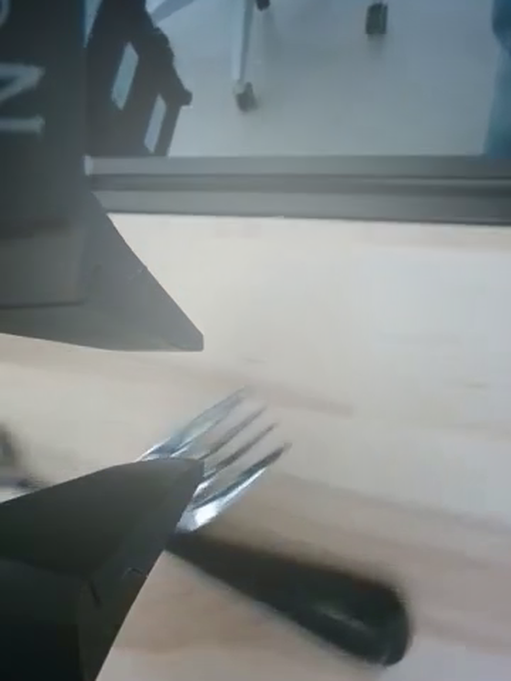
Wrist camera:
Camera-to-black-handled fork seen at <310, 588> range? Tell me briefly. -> Looks like 9.8 centimetres.
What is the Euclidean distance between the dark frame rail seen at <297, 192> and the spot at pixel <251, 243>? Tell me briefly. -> It's about 2.0 centimetres.
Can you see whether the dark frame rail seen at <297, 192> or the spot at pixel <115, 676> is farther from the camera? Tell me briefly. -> The dark frame rail seen at <297, 192> is further away.
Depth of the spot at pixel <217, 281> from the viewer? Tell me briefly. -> Maybe 13.2 centimetres.
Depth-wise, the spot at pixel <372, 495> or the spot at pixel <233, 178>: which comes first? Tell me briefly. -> That's the spot at pixel <372, 495>.
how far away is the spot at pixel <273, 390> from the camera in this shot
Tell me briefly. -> 11.8 centimetres from the camera.
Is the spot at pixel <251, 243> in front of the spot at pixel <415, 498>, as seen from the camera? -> no
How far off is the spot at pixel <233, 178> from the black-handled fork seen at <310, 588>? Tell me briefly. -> Straight line: 11.2 centimetres.
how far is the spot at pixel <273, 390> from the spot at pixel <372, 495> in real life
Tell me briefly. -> Roughly 3.5 centimetres in a straight line.
